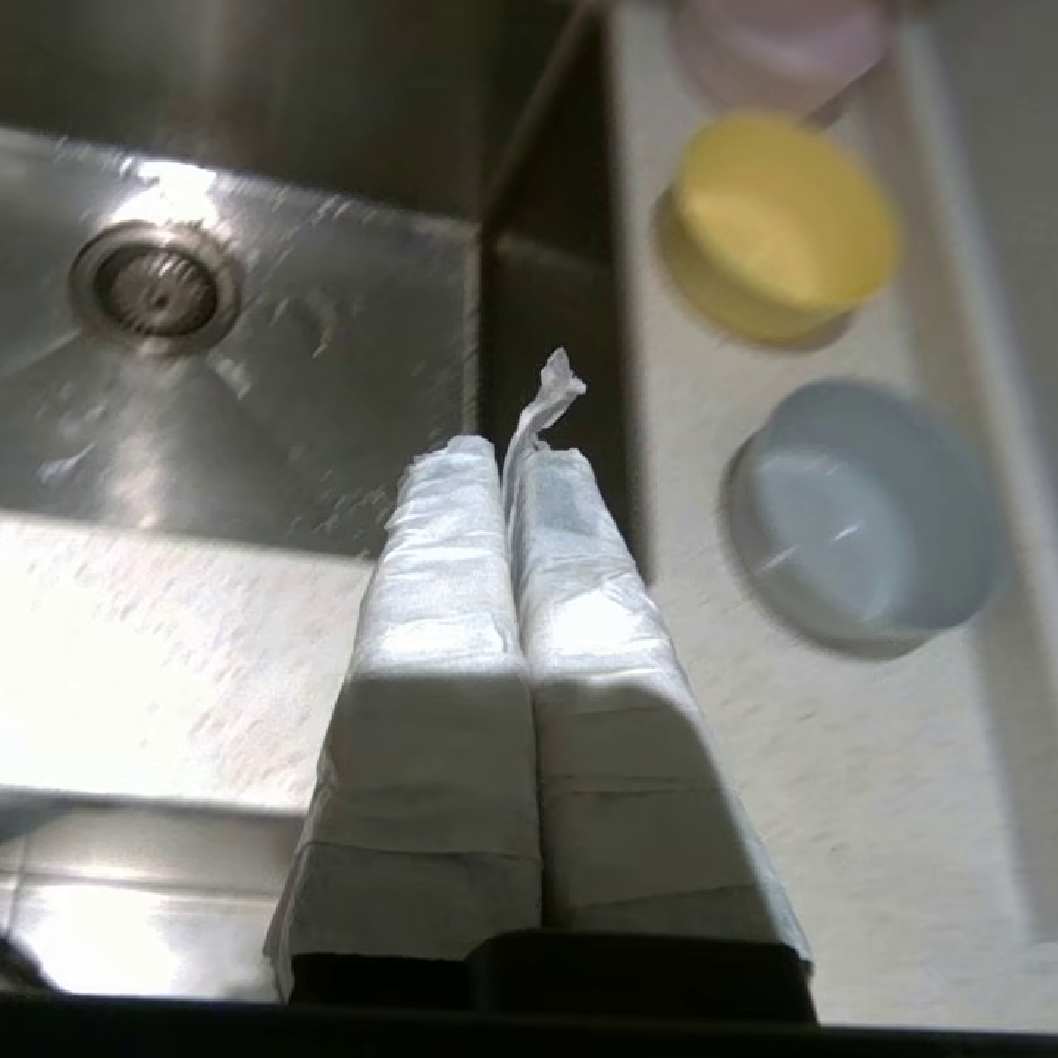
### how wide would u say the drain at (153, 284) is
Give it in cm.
~11.3 cm

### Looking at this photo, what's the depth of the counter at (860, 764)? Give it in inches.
~15.0 in

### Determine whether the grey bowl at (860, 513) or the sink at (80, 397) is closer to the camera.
the grey bowl

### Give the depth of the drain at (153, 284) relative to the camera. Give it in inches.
~26.2 in

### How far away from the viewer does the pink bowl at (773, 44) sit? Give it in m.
~0.524 m

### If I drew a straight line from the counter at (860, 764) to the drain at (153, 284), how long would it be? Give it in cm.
~53.4 cm

